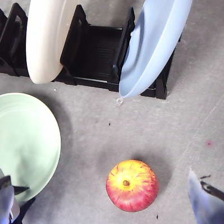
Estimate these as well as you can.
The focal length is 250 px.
Q1. pointing line of jaws within 2 cm of the plate rack at (94, 53)
A1. No.

Q2. Measure the gap from the fingertips to the green plate at (9, 141).
A2. 38.5 cm.

Q3. How far to the side of the end effector does the apple at (132, 186) lie?
A3. Right by 3.9 cm.

Q4. The apple at (132, 186): still ahead of the fingertips after they advance 40 cm in the direction they face?
A4. No.

Q5. Relative to my fingertips, how far to the side is the blue plate at (155, 45)?
A5. Right by 5.7 cm.

Q6. What translation, sideways and vertical only, points the jaws at the cream-white plate at (45, 39)?
A6. Left by 7.2 cm; up by 6.8 cm.

